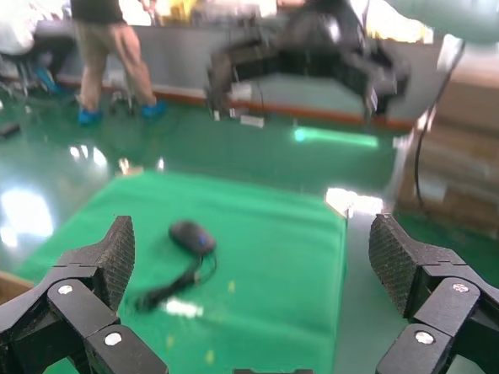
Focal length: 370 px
- Ignoring left and right, is the green cover at (265, 328) up or down from the mouse in the picture?
- Down
- In the wrist camera image, does the mouse need to be moved right or left to be at the green cover at (265, 328)?
- Right
- Is the mouse narrower than 9 centimetres or not?
- Yes
